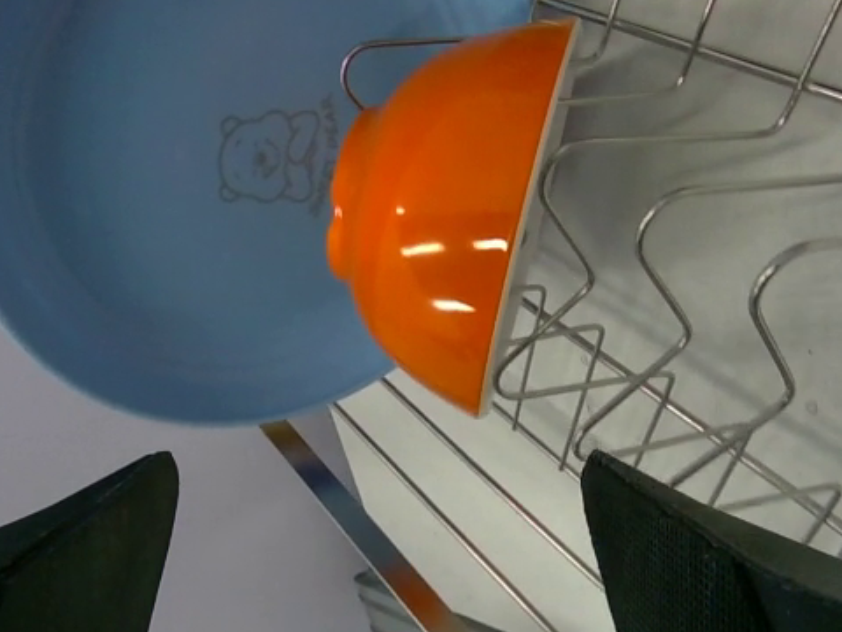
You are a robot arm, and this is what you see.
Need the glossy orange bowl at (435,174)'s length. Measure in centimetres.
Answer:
Maybe 9.0 cm.
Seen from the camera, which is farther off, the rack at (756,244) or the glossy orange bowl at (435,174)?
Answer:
The rack.
